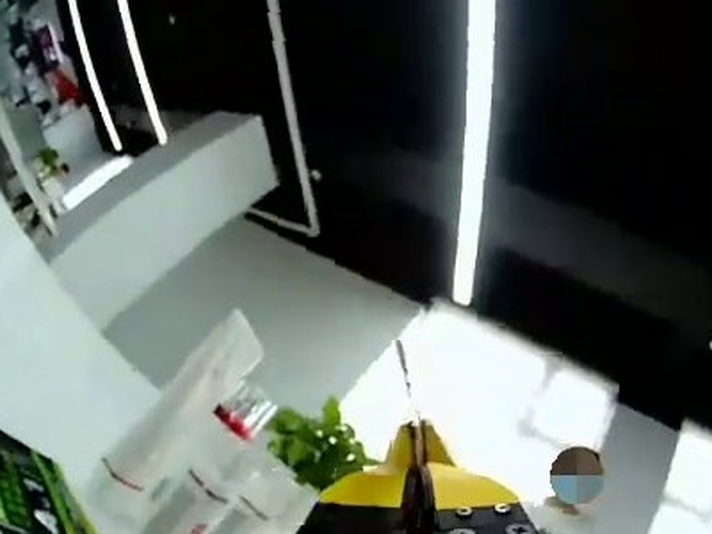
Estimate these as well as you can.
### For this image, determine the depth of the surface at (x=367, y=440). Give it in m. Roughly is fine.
2.4 m.

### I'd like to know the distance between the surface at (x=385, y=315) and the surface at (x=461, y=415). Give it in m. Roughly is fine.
1.1 m.

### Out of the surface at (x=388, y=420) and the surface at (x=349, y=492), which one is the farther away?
The surface at (x=388, y=420).

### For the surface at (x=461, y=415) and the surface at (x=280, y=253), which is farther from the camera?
The surface at (x=280, y=253).

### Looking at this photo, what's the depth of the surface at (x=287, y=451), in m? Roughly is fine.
0.9 m.

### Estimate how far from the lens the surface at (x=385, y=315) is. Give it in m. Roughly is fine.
3.1 m.

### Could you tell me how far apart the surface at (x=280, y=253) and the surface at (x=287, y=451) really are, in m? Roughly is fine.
3.0 m.

